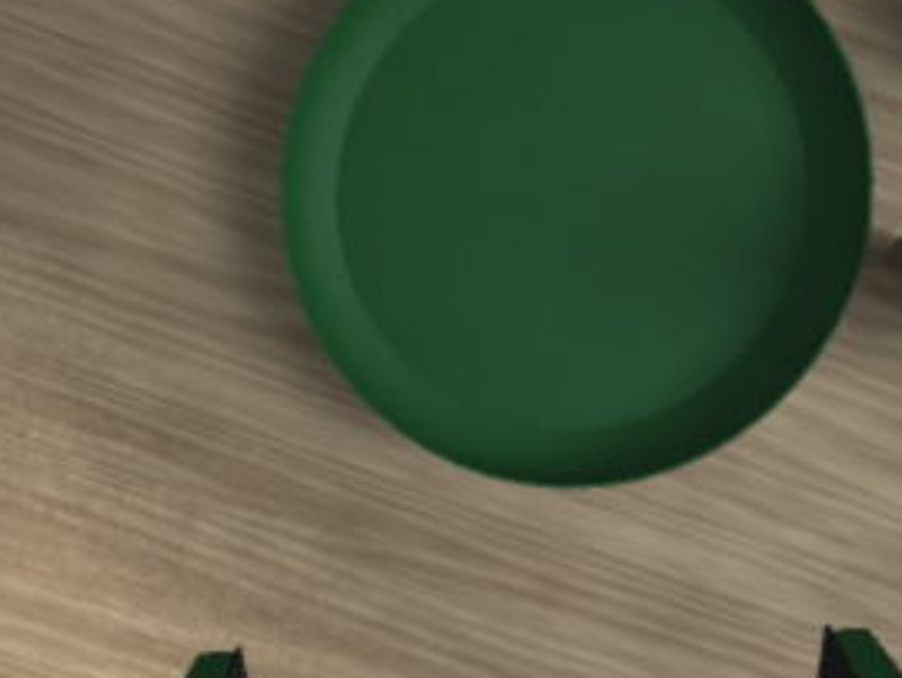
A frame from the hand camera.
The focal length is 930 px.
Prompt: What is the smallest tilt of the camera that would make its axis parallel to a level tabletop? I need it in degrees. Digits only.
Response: 78

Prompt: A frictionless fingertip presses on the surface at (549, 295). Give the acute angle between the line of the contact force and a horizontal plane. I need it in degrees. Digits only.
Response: 90

